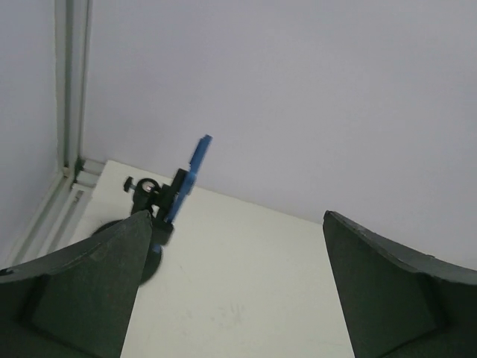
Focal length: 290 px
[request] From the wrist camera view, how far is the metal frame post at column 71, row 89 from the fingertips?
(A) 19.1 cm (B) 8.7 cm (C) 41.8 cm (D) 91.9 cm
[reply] C
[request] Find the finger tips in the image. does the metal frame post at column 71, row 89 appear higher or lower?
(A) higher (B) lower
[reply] A
